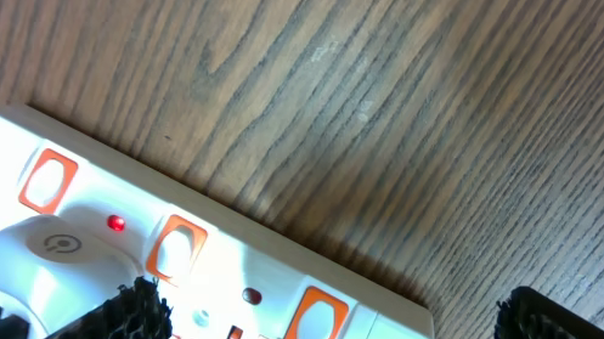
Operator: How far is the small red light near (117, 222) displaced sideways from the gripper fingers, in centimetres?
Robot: It comes to 7.8 centimetres to the left.
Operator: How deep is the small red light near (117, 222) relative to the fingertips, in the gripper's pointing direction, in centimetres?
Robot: It's 4.2 centimetres.
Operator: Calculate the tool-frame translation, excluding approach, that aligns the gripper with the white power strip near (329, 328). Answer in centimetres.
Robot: Shift 0.4 centimetres to the left and 3.2 centimetres down.
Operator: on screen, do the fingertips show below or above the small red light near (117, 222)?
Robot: The fingertips appear below the small red light near (117, 222) in the image.
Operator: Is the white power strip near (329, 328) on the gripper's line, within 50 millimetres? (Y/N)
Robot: Y.
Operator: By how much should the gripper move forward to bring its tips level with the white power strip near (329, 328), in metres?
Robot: Roughly 0.022 metres ahead of the tips.
